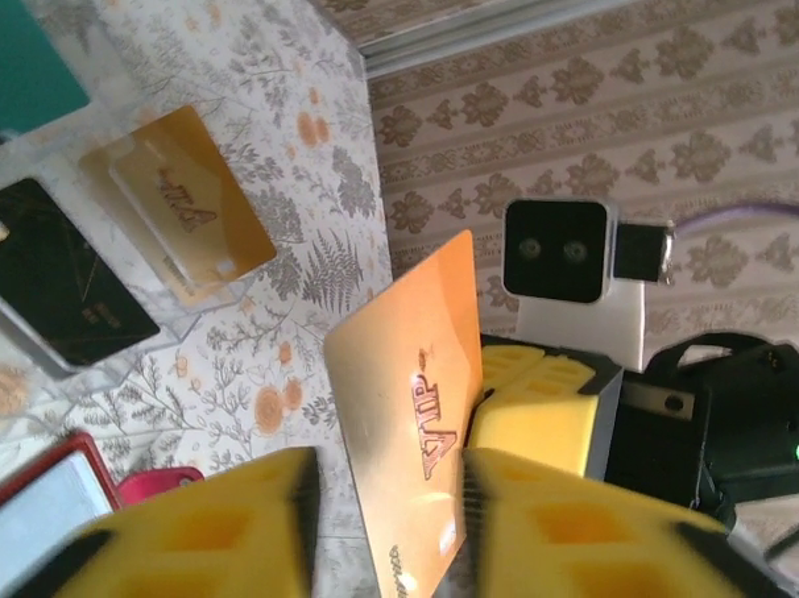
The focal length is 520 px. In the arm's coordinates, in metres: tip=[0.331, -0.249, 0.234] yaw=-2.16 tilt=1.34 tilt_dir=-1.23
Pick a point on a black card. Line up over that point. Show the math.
Black card: pixel (29, 252)
Spot straight below the gripper: (363, 471)
Error right in the image ≈ 0.018 m, after correcting for the viewing angle (in raw pixels, the point is left of the landing spot)
Error up in the image ≈ 0.092 m
Image right, in the arm's axes = (cos(yaw), sin(yaw)) = (cos(-2.16), sin(-2.16)) = (-0.556, -0.831)
Image up, in the arm's axes = (-sin(yaw), cos(yaw)) = (0.831, -0.556)
Move = error right * image right + error up * image up = 0.018 * (-0.556, -0.831) + 0.092 * (0.831, -0.556) = (0.066, -0.066) m
Target = tip + move = (0.331, -0.249) + (0.066, -0.066) = (0.397, -0.315) m
Distance to move = sqrt(0.066^2 + (-0.066)^2) = 0.093 m
Lined up to begin with (within 0.02 m)? 0.093 >= 0.02, so no
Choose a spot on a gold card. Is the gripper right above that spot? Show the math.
Gold card: pixel (170, 189)
Spot straight below the gripper: (363, 471)
Error right in the image ≈ 0.047 m, after correcting for the viewing angle (in raw pixels, the point is left of the landing spot)
Error up in the image ≈ 0.130 m
Image right, in the arm's axes = (cos(yaw), sin(yaw)) = (cos(-2.16), sin(-2.16)) = (-0.556, -0.831)
Image up, in the arm's axes = (-sin(yaw), cos(yaw)) = (0.831, -0.556)
Move = error right * image right + error up * image up = 0.047 * (-0.556, -0.831) + 0.130 * (0.831, -0.556) = (0.082, -0.111) m
Target = tip + move = (0.331, -0.249) + (0.082, -0.111) = (0.413, -0.360) m
Distance to move = sqrt(0.082^2 + (-0.111)^2) = 0.138 m
Lined up (within 0.02 m)? 0.138 >= 0.02, so no
